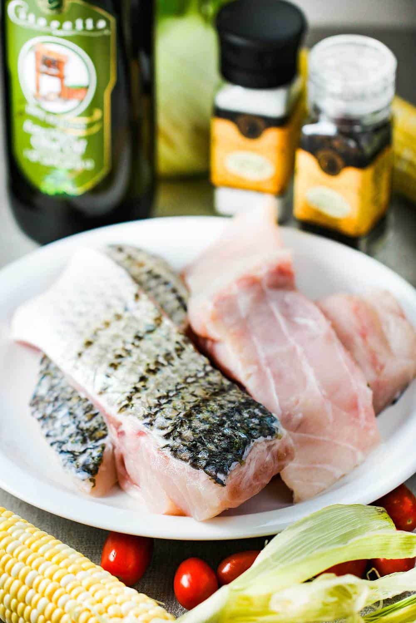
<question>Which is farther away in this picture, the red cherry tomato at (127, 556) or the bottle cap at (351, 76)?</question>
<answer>the bottle cap</answer>
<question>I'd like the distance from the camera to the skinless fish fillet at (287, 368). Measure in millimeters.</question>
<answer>about 692 mm</answer>
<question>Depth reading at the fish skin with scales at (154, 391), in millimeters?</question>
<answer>about 664 mm</answer>
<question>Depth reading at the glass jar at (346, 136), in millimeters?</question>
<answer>about 784 mm</answer>
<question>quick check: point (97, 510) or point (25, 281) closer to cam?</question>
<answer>point (97, 510)</answer>
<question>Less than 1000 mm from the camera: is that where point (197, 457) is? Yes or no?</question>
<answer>yes</answer>
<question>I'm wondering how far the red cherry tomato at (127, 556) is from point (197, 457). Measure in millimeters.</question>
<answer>about 58 mm</answer>
